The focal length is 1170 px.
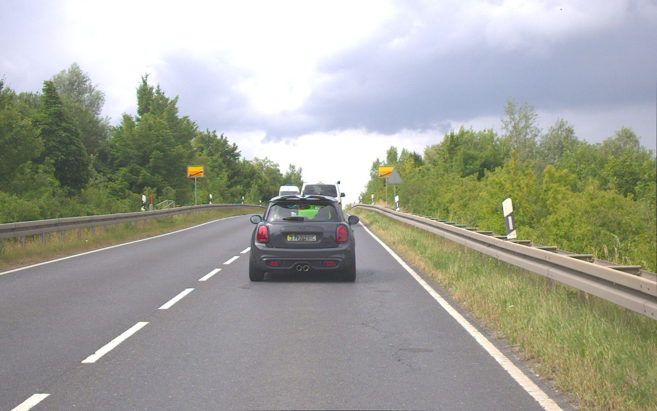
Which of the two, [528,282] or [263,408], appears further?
[528,282]

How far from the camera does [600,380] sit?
8347 millimetres

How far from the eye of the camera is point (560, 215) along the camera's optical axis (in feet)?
91.3

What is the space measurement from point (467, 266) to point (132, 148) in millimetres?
55660

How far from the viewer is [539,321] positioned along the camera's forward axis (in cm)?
1185

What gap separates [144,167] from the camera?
241 ft

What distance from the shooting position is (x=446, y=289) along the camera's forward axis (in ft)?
58.5

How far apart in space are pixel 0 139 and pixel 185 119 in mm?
37027

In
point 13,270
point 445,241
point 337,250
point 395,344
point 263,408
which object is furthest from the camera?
point 445,241

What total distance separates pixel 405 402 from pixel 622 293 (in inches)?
110

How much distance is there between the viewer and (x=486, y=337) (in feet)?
39.3

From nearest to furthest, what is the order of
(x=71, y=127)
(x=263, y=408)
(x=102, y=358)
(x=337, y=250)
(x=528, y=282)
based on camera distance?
(x=263, y=408) → (x=102, y=358) → (x=528, y=282) → (x=337, y=250) → (x=71, y=127)

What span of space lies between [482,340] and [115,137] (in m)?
69.2

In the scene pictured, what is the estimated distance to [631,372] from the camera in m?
8.76

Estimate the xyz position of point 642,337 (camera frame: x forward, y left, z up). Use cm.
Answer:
(997, -269, -115)

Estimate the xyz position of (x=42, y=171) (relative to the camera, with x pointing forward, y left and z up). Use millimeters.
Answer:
(44152, 10670, 1108)

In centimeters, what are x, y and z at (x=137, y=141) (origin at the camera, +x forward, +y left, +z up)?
(7424, 1198, 377)

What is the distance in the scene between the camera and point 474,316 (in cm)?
1398

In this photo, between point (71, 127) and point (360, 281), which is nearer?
point (360, 281)

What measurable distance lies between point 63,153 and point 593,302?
119ft

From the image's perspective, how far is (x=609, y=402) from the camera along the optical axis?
7877 mm

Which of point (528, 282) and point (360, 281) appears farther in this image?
point (360, 281)

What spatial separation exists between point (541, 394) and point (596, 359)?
21.7 inches
